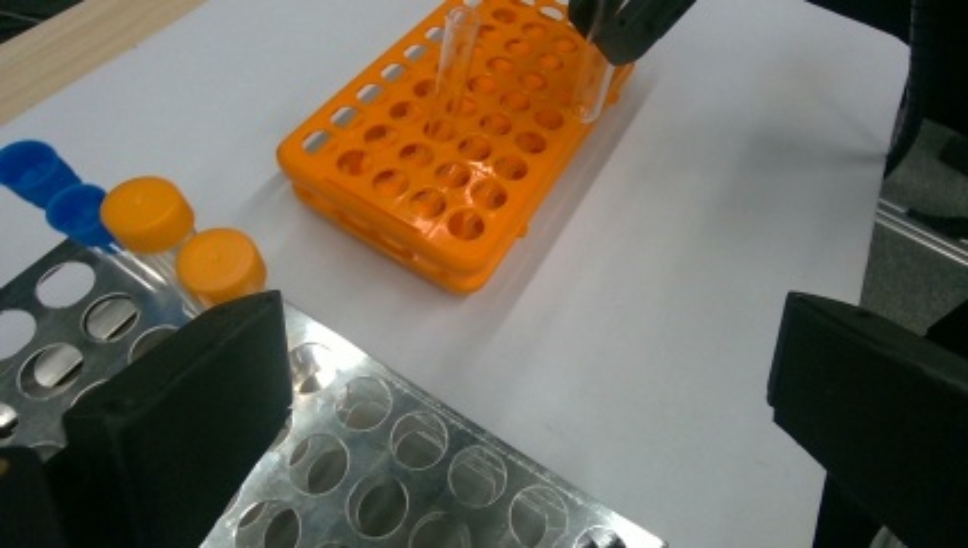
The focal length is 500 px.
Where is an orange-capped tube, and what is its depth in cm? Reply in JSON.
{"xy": [222, 275], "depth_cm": 13.0}
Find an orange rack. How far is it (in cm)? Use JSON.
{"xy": [434, 197], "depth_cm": 25.1}
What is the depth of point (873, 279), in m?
1.151
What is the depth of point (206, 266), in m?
0.130
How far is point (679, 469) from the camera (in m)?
0.245
